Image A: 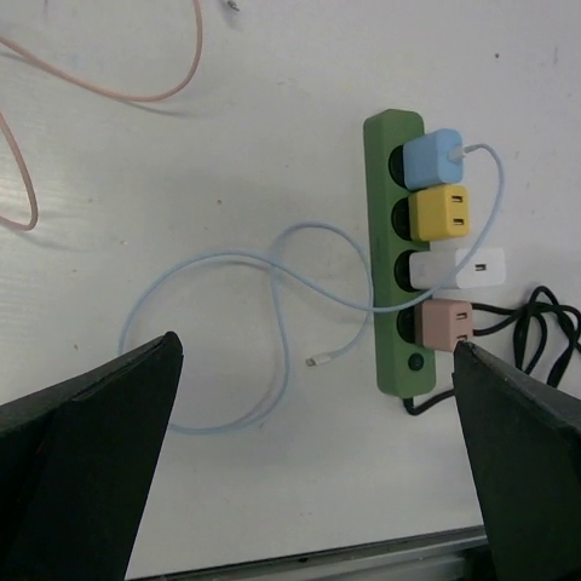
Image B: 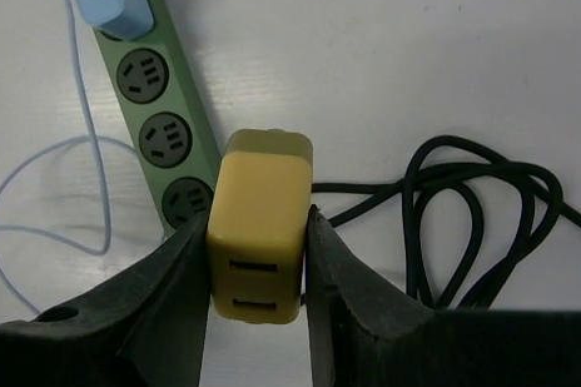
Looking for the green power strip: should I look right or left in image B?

left

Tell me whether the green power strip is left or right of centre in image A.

right

